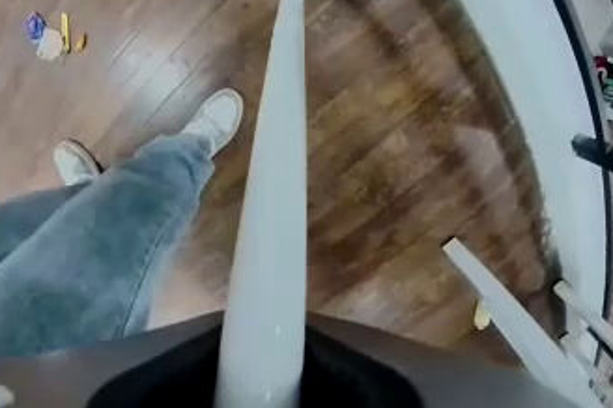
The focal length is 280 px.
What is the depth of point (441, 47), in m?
0.607
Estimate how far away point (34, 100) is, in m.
0.642
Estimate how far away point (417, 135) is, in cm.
68.7
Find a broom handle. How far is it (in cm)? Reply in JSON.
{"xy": [277, 165], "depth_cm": 11.2}
